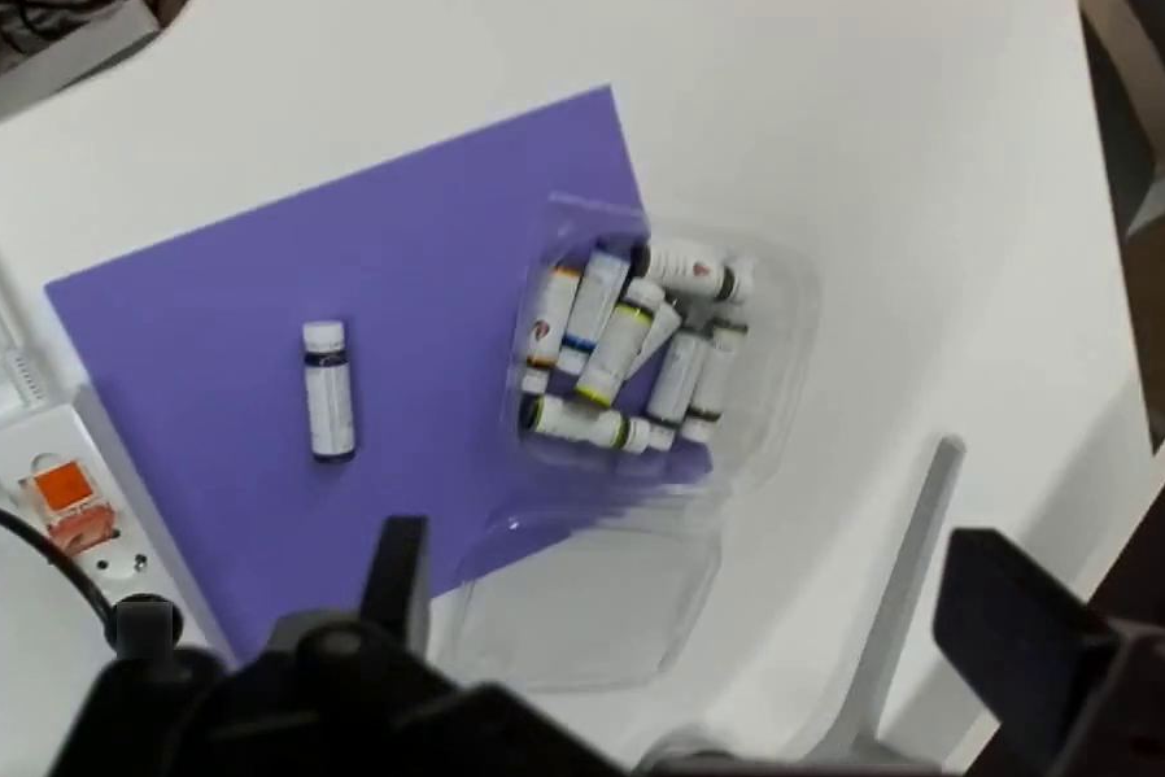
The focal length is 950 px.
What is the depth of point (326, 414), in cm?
52.0
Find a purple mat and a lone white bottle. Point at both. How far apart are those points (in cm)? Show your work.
Purple mat: pixel (441, 236), depth ≈ 53.6 cm
Lone white bottle: pixel (330, 392), depth ≈ 51.7 cm
Offset across the image ≈ 10.7 cm
Depth offset = 53.6 - 51.7 = 1.9 cm
Straight-line distance = sqrt(offset across the image^2 + depth offset^2) = sqrt(10.7^2 + 1.9^2) = 10.9 cm
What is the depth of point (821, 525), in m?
0.688
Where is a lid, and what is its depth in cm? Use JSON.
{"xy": [585, 612], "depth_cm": 64.4}
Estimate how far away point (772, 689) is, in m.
0.720
